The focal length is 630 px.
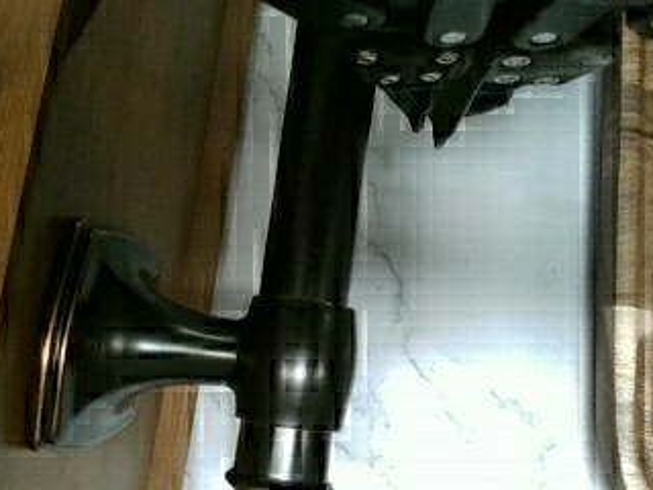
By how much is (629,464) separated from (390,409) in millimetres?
73

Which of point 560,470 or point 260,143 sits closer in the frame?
point 560,470

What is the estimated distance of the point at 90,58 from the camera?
0.408ft

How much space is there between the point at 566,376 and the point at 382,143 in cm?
10.0

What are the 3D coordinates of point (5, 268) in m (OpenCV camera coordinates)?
(-0.052, 0.004, 0.101)

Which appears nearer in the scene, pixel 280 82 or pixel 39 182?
pixel 39 182

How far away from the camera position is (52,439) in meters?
0.116

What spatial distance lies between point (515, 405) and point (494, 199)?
0.228 feet

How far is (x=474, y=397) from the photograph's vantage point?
21.0cm

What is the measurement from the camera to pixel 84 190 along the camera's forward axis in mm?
127

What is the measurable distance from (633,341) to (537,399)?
0.034m

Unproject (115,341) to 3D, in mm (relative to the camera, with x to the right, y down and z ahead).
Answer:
(-40, 19, 119)

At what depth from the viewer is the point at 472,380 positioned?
211 millimetres

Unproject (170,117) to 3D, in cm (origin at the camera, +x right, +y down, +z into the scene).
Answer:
(-4.4, -3.6, 17.7)

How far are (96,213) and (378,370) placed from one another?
116mm

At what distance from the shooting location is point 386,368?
21.5 cm

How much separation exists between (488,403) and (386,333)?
3.9cm

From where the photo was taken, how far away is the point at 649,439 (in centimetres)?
19.2

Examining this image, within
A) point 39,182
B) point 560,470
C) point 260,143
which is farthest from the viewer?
point 260,143

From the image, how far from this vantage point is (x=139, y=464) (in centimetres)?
18.2

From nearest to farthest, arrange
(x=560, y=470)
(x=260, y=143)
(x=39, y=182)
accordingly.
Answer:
(x=39, y=182) → (x=560, y=470) → (x=260, y=143)

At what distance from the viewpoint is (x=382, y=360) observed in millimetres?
216

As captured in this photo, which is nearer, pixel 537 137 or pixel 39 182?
pixel 39 182
